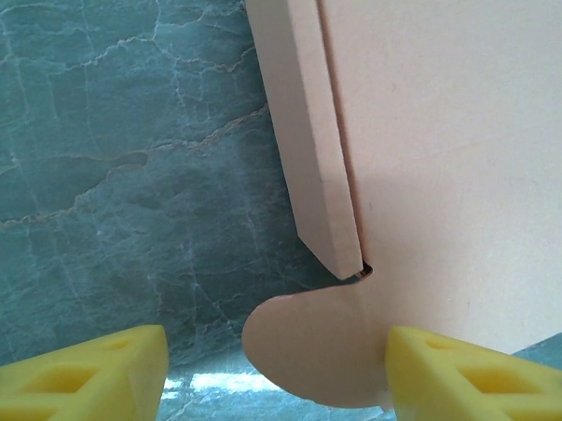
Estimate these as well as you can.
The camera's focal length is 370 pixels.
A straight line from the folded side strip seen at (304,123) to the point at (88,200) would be 7.0 centimeters long.
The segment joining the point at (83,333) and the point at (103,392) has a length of 5.8 centimeters.
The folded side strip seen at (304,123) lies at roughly 9.1 centimeters from the camera.
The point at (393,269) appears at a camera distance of 9.3 centimeters.
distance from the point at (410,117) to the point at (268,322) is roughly 6.3 centimeters
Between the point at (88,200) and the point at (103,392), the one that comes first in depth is the point at (103,392).
